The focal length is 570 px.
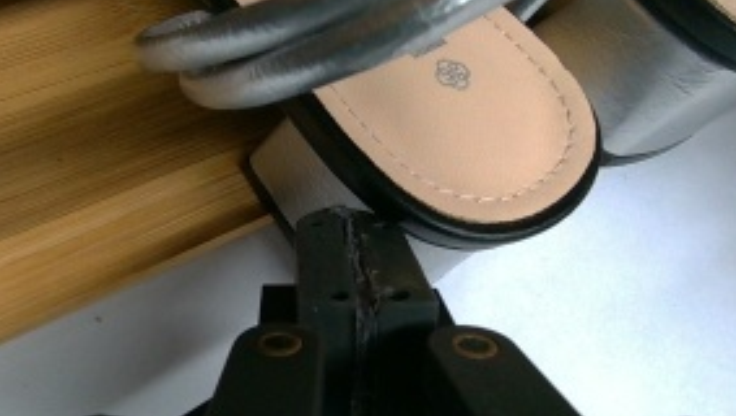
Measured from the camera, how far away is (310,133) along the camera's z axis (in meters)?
0.084

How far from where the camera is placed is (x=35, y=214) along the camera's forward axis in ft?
0.410

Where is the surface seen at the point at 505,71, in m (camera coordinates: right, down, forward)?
(0.025, -0.025, 0.111)

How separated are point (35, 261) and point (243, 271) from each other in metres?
0.049

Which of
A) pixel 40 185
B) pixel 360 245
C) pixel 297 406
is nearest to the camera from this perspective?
pixel 297 406

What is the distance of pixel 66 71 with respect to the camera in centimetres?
14.1

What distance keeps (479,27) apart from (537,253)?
83 mm

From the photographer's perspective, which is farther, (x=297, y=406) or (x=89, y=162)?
(x=89, y=162)

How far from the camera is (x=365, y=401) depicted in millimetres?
82

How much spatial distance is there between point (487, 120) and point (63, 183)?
0.099 meters

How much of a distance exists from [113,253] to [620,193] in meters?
0.156

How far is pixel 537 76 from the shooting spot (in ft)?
0.369

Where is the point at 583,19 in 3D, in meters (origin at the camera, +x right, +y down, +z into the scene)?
(0.058, -0.051, 0.164)

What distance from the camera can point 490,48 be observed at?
0.112 metres

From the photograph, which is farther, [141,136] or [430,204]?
[141,136]

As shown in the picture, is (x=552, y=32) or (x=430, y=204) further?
(x=552, y=32)

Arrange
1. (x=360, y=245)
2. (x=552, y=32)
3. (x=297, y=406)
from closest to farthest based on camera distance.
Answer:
(x=297, y=406), (x=360, y=245), (x=552, y=32)

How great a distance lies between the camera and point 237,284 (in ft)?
0.463

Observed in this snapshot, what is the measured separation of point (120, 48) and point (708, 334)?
19.4cm

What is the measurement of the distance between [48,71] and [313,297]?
108 mm

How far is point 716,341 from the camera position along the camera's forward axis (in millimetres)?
186

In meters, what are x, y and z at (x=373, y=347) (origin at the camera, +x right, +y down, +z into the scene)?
(0.001, 0.020, 0.079)

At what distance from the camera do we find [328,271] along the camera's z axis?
0.277 ft
